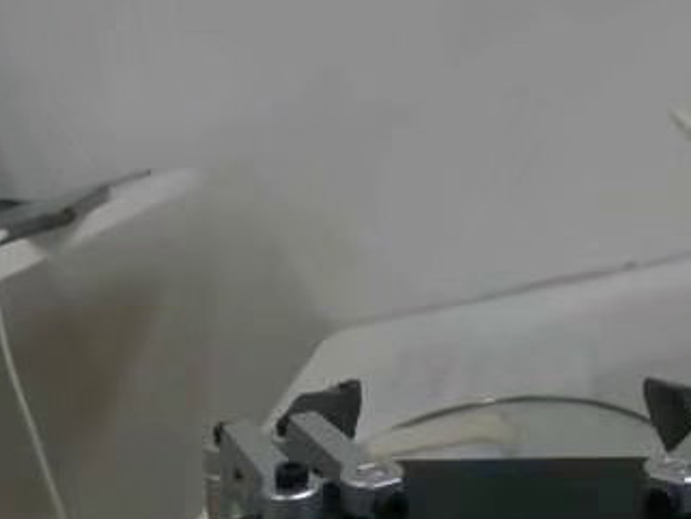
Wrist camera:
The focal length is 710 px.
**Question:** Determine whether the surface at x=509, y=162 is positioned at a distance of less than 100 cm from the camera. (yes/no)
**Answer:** yes

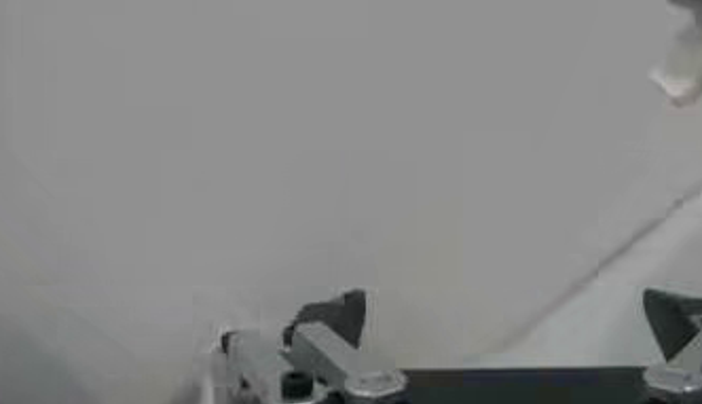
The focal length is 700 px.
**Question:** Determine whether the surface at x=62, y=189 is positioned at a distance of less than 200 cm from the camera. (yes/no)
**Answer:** yes

